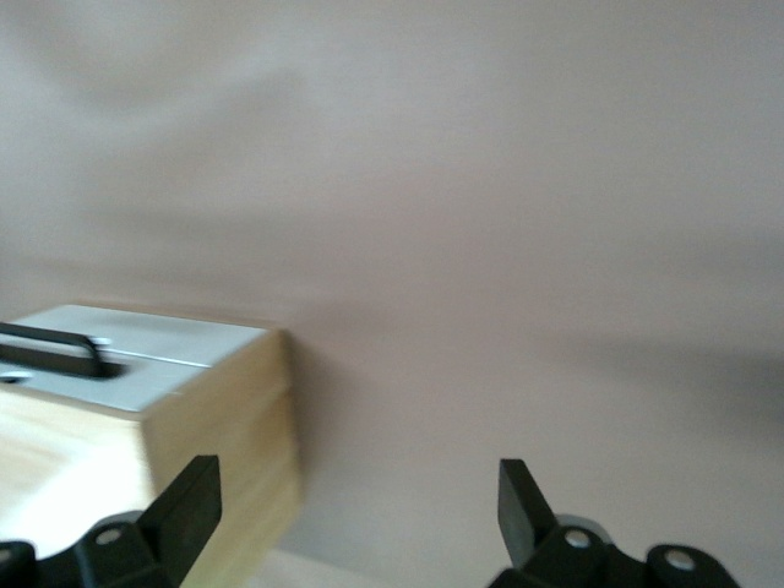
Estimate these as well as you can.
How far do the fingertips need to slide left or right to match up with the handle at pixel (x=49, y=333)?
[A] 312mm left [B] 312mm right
[A] 312mm left
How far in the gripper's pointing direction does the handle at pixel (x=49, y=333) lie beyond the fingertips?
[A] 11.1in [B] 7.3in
[A] 11.1in
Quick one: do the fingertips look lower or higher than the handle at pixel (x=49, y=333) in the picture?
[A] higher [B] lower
[B] lower
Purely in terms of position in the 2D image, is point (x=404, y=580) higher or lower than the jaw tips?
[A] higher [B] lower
[B] lower
